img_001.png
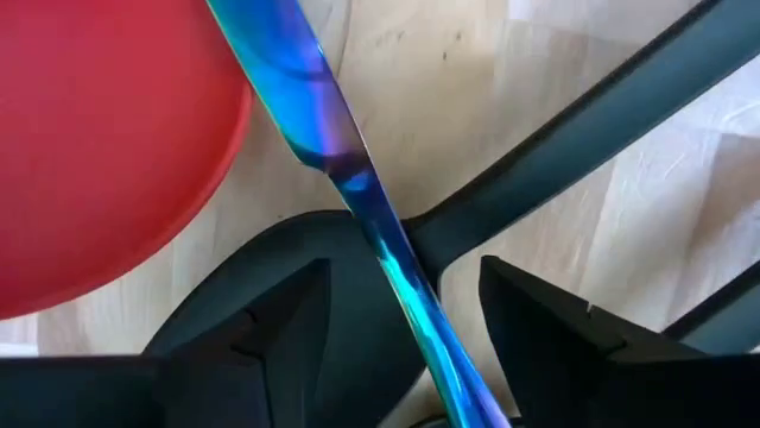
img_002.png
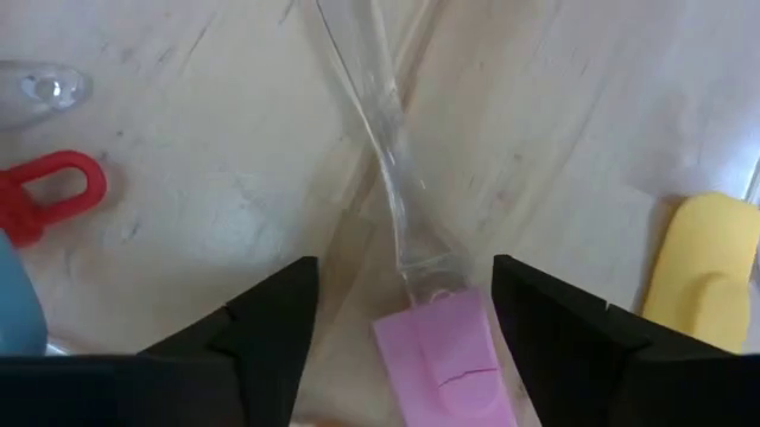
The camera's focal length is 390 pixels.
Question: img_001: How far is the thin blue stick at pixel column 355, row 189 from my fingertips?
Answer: 3 cm

